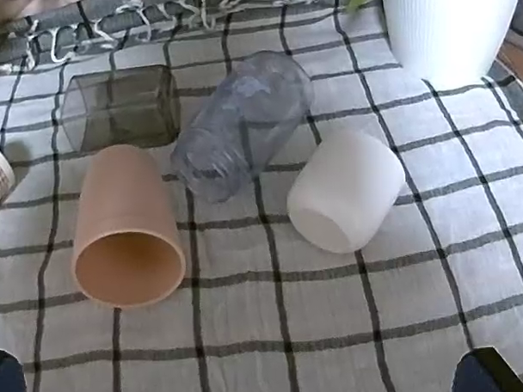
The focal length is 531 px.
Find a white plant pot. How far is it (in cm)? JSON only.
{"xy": [455, 12], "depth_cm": 40.1}
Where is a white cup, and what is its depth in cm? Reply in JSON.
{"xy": [348, 193], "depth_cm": 33.7}
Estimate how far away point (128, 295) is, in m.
0.363
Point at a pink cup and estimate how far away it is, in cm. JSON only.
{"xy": [128, 227], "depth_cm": 31.8}
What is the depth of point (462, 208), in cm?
38.3
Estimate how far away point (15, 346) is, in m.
0.358
